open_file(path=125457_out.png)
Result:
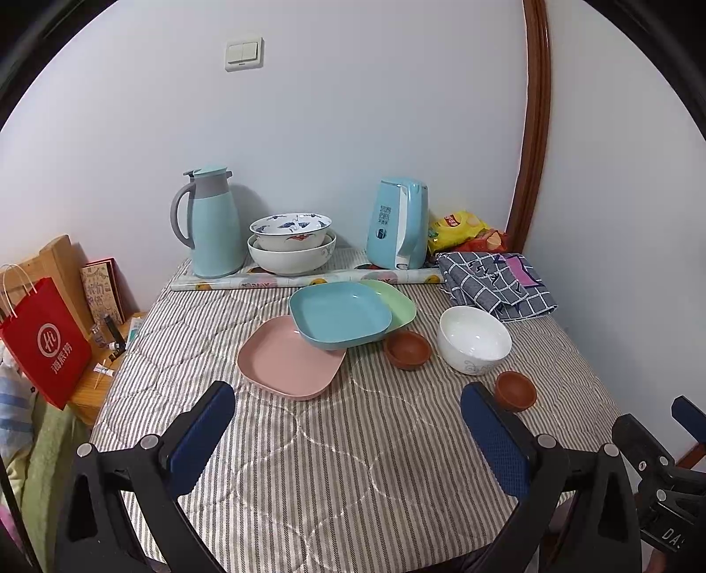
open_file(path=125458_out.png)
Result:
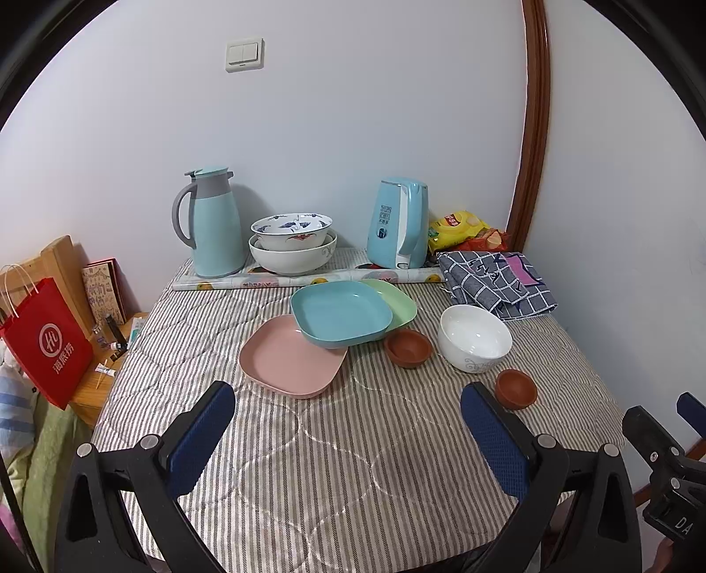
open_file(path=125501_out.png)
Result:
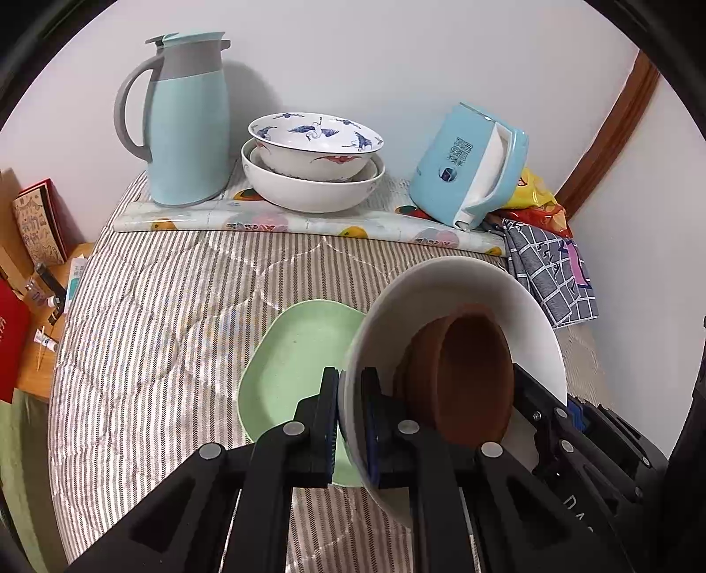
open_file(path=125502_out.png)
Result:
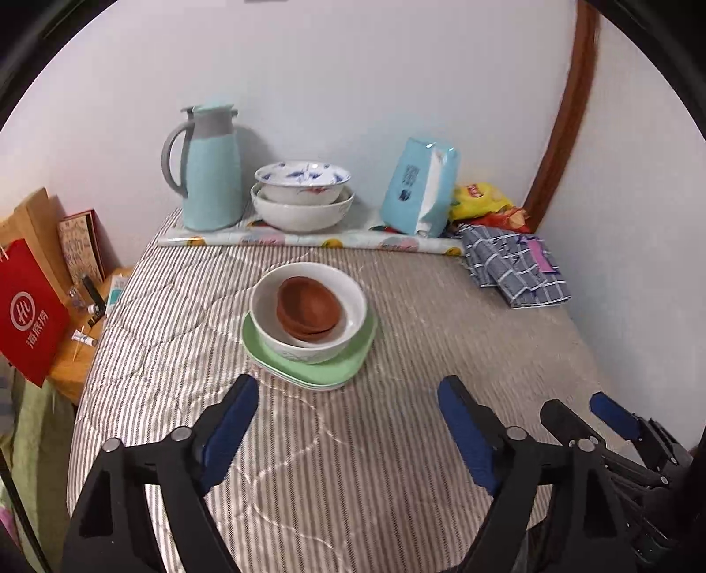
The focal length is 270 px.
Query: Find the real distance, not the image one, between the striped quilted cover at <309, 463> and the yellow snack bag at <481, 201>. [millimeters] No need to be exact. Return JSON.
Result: {"value_mm": 621}
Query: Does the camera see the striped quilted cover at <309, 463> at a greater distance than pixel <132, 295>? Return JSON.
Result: {"value": false}
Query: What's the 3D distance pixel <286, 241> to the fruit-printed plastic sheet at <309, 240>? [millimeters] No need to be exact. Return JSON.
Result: {"value_mm": 40}
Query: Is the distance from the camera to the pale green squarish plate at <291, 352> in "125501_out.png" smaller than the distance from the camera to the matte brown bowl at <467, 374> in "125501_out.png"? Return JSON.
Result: {"value": false}
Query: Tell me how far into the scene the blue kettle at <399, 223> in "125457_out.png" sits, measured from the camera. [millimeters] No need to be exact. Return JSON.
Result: {"value_mm": 539}
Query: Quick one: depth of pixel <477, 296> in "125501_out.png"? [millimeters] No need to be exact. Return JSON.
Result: {"value_mm": 131}
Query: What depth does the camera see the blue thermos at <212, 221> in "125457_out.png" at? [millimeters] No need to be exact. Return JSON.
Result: {"value_mm": 489}
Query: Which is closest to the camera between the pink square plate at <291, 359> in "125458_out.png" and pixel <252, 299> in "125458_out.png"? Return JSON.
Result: {"value": "pink square plate at <291, 359> in \"125458_out.png\""}
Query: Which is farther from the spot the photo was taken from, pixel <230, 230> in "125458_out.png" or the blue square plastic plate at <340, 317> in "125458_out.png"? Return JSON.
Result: {"value": "pixel <230, 230> in \"125458_out.png\""}
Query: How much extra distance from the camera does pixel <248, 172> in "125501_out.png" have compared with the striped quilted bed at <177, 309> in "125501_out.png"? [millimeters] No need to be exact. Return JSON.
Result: {"value_mm": 38}
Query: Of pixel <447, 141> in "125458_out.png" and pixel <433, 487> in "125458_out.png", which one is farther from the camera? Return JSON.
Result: {"value": "pixel <447, 141> in \"125458_out.png\""}
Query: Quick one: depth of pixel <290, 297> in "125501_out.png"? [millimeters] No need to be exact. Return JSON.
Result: {"value_mm": 278}
